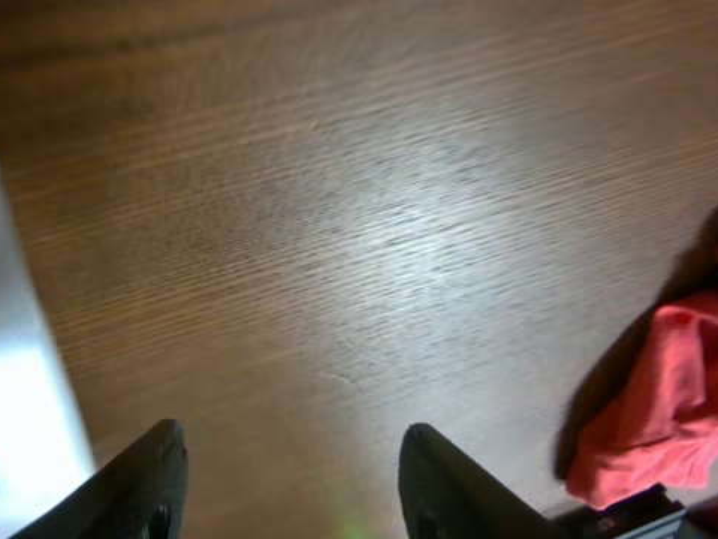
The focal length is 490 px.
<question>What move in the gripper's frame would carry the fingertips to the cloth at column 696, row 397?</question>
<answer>Right 183 mm, down 73 mm, forward 104 mm.</answer>
